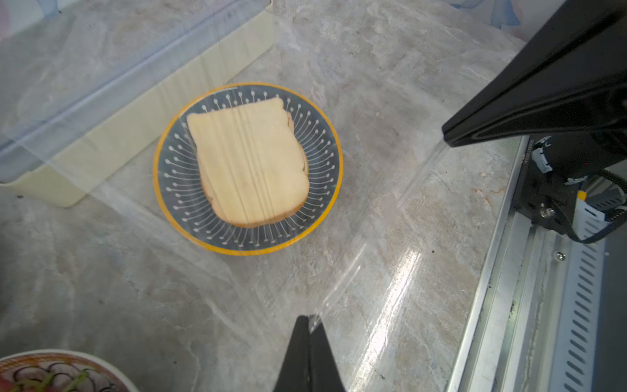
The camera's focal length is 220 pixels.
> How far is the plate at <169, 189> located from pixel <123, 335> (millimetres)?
132
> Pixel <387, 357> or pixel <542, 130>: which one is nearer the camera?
pixel <542, 130>
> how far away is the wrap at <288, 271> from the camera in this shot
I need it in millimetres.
233
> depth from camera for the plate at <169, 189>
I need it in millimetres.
232
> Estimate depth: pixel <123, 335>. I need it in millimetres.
201
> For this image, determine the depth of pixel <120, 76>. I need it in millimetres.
232
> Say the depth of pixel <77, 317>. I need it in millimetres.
203
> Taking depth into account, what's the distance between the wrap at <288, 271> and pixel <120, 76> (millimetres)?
263
